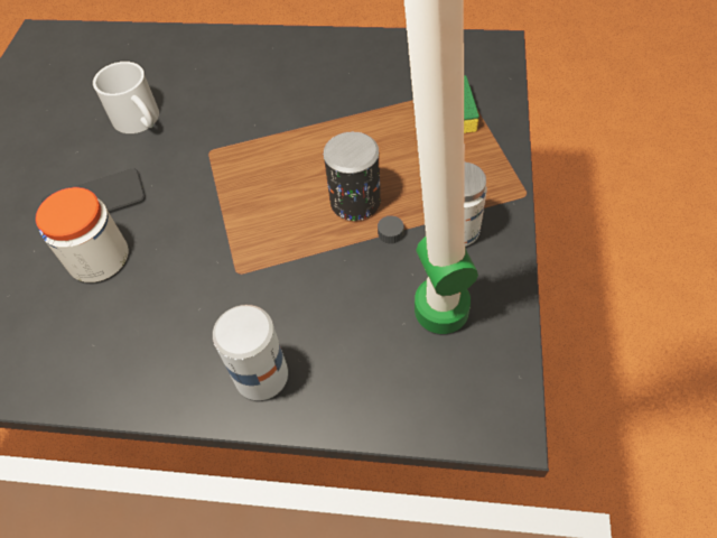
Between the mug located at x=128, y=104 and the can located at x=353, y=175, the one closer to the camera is the can.
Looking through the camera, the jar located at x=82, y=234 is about 81.7 cm away.
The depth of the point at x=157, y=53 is 116.8 cm.
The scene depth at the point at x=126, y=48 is 118.0 cm.
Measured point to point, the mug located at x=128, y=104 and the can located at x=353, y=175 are 41.1 cm apart.
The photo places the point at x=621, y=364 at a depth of 159.3 cm.
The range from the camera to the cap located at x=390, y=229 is 89.7 cm.
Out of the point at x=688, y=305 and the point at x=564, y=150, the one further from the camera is the point at x=564, y=150.
